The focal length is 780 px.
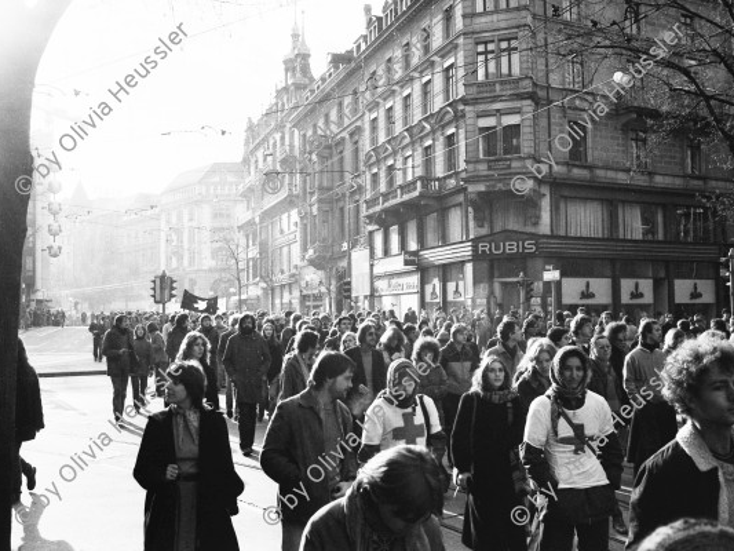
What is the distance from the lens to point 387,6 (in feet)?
134

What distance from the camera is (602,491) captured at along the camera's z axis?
16.0ft

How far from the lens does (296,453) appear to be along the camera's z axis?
4.77 meters

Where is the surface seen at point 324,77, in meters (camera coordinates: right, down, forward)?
(-2.79, -12.90, 50.73)

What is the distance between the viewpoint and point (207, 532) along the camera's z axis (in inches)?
183

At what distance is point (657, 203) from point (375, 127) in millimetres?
15502

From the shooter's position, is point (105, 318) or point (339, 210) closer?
point (105, 318)

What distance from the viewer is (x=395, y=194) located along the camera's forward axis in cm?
3766

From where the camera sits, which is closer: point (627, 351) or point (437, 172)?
point (627, 351)

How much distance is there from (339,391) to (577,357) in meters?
1.56

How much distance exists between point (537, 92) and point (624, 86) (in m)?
4.35

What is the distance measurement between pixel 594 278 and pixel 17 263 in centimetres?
2990

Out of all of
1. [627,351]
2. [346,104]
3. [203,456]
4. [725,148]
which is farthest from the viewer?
[346,104]

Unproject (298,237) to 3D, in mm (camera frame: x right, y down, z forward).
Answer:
(-4992, -2744, 56285)

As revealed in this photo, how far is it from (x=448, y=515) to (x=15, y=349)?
4206 mm

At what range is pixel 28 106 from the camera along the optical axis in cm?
514

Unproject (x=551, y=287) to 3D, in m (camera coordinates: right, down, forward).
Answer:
(7.44, 0.47, 31.55)

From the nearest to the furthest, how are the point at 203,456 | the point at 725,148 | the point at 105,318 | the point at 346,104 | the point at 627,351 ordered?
the point at 203,456
the point at 627,351
the point at 105,318
the point at 725,148
the point at 346,104

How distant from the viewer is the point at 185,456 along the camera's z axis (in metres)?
4.77

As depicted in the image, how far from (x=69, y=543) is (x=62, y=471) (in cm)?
298

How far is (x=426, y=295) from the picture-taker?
120ft

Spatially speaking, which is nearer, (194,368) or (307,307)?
(194,368)

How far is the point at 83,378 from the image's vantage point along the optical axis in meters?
23.7
